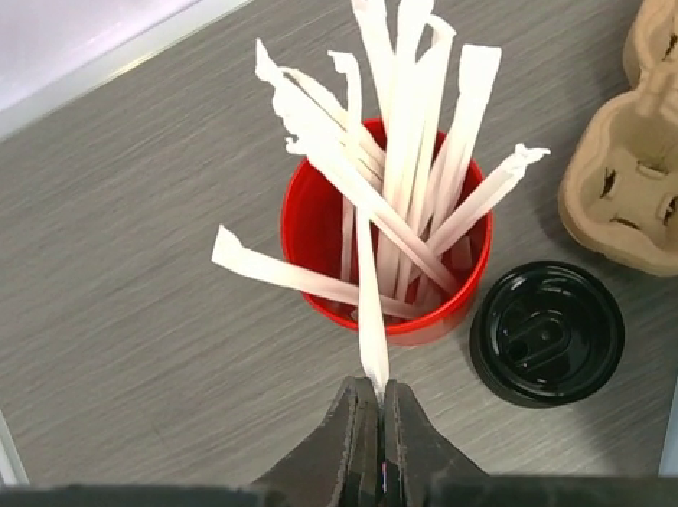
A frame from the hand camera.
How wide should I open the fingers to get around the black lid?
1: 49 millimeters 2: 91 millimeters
2: 91 millimeters
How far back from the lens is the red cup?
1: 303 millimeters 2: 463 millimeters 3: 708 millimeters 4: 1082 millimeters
1: 303 millimeters
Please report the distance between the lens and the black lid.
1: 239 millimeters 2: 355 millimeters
2: 355 millimeters
